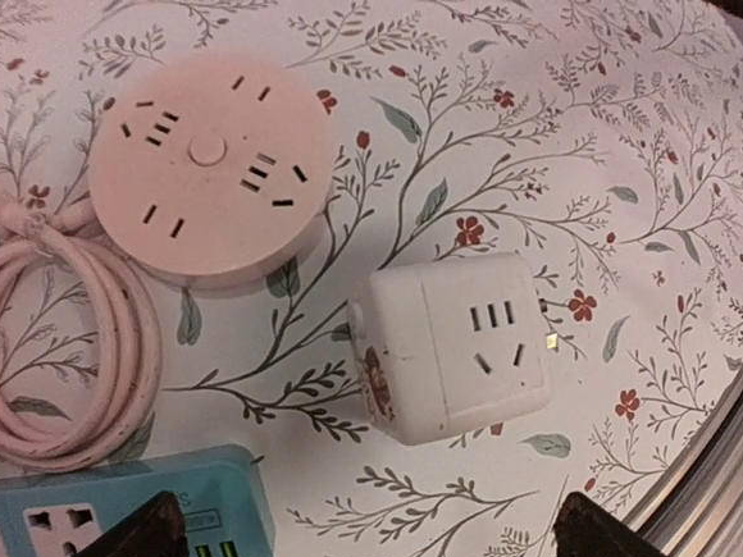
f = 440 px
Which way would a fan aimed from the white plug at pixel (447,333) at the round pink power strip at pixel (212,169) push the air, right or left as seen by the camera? Left
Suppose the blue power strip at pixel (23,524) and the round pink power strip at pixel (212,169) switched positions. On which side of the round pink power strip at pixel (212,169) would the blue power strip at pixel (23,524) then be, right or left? Right
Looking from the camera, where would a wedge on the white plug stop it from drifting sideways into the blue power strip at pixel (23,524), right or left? Left
